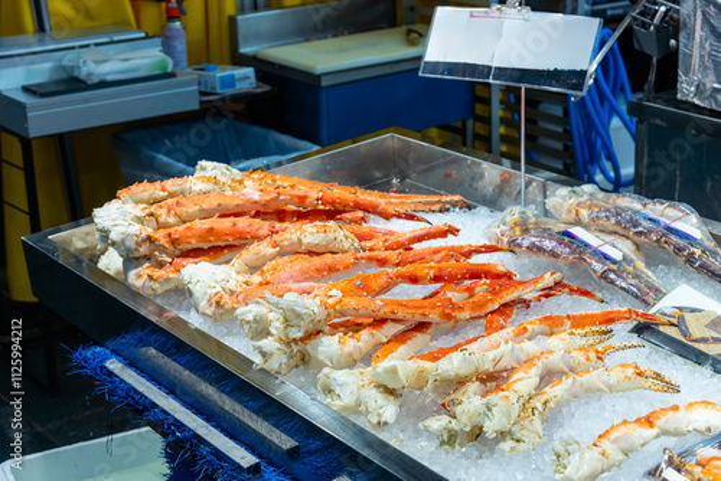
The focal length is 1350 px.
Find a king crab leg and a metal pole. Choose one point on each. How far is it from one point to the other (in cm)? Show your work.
King crab leg: pixel (263, 182), depth ≈ 219.8 cm
Metal pole: pixel (522, 146), depth ≈ 218.6 cm
Offset across the image ≈ 42.5 cm
Depth offset = 219.8 − 218.6 = 1.2 cm
Straight-line distance = √(offset across the image² + depth offset²) = √(42.5² + 1.2²) = 42.5 cm
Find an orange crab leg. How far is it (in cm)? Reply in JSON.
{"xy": [264, 203], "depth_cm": 212.5}
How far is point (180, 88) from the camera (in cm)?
304.3
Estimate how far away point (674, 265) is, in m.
2.01
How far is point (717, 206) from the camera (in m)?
2.72
